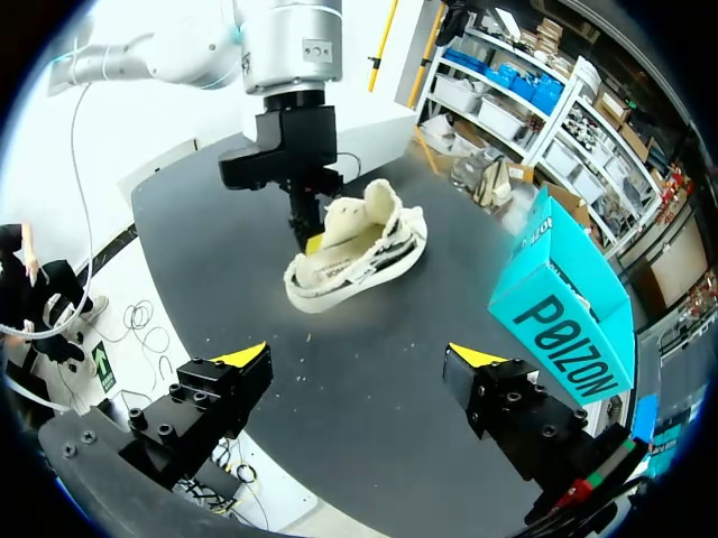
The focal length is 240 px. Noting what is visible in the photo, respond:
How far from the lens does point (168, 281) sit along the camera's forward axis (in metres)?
0.295

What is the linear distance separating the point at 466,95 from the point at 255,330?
2.250 meters

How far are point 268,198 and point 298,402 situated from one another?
1.197ft

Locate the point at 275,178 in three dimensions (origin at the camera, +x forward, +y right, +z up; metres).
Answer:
(0.189, -0.075, 0.077)

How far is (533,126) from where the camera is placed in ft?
4.631

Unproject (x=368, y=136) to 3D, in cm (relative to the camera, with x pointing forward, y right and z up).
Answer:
(43.2, 1.7, 26.5)

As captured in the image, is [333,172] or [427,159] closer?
[333,172]

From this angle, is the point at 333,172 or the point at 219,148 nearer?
the point at 333,172

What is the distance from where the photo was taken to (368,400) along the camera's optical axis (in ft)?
0.892

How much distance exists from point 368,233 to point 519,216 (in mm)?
1755

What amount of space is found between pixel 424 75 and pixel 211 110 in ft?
6.511

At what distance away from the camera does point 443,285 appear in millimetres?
398

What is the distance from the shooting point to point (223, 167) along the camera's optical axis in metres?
0.167

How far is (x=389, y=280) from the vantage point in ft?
1.246

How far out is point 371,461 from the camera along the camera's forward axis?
0.225 metres

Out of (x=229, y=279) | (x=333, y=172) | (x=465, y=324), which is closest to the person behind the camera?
(x=333, y=172)

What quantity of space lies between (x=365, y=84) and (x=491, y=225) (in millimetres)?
1721

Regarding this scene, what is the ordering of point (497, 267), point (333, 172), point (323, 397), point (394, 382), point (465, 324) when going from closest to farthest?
point (333, 172), point (323, 397), point (394, 382), point (465, 324), point (497, 267)

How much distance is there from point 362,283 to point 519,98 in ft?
6.938

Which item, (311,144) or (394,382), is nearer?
(311,144)

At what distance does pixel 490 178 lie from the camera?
59.02 inches

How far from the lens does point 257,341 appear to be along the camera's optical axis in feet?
0.936

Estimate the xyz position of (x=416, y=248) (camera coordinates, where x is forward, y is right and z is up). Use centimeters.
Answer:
(37.5, 9.1, 2.9)
